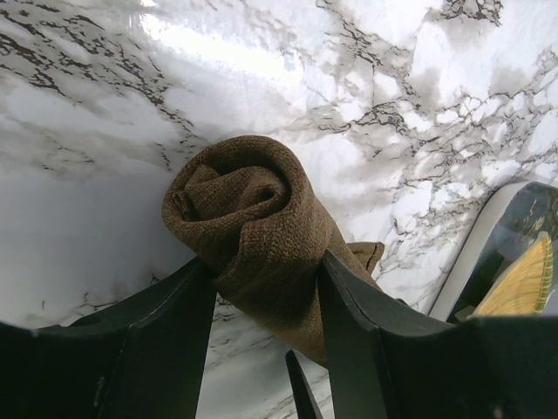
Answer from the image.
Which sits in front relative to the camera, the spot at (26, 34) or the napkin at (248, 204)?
The spot at (26, 34).
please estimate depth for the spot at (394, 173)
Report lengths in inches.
8.1 in.
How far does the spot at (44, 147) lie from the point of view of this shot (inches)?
3.9 in.
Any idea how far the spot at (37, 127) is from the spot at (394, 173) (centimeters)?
17.6 cm.
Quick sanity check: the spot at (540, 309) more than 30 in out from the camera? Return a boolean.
False
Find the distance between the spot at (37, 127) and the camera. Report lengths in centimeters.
9.6 cm.
